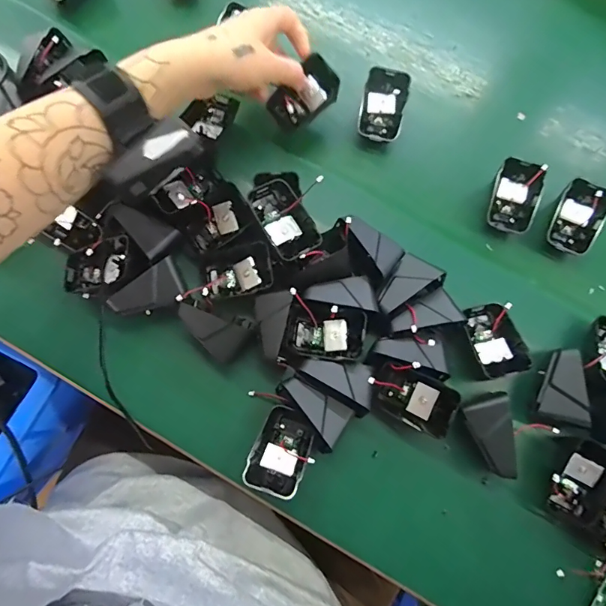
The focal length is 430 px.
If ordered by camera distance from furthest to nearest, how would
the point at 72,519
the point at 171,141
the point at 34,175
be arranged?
the point at 72,519 → the point at 171,141 → the point at 34,175

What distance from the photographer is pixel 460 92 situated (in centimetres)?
48.6

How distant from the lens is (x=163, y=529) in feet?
1.302

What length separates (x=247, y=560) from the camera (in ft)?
1.310

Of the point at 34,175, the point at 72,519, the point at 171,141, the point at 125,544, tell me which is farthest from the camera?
the point at 72,519

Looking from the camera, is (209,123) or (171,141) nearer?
(171,141)

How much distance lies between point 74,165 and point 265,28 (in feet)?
0.652

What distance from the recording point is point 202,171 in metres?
0.426

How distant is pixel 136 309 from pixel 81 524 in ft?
0.714

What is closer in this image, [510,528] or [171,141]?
[171,141]

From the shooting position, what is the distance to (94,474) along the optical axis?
0.471 meters

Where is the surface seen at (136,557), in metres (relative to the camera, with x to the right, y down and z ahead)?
(-0.135, 0.207, 0.351)

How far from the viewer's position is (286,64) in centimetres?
38.2

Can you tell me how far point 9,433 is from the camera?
402 millimetres

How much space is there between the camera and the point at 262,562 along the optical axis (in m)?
0.411

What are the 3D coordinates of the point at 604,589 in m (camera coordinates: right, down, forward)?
(0.251, 0.238, 0.360)

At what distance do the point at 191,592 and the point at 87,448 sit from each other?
0.258m

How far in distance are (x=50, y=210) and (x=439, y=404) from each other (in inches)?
13.10

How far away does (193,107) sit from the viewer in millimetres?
421

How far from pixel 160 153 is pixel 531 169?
1.110 ft

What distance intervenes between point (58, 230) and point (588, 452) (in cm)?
51.3

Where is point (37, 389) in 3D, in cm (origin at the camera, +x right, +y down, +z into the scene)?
(-25.3, 8.3, 41.2)

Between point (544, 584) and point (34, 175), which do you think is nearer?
point (34, 175)
